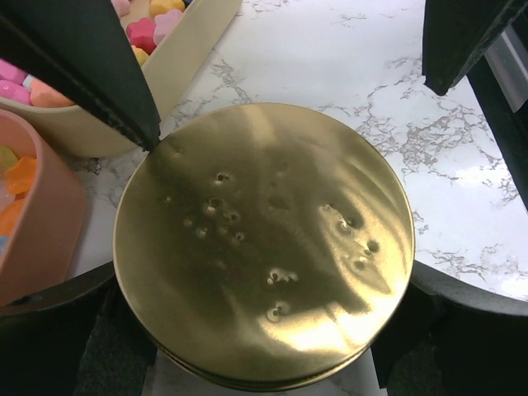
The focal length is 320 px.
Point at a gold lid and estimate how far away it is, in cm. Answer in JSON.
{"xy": [264, 239], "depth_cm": 8.4}
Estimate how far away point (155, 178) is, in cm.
9.3
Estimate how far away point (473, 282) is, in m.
0.149
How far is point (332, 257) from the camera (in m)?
0.081
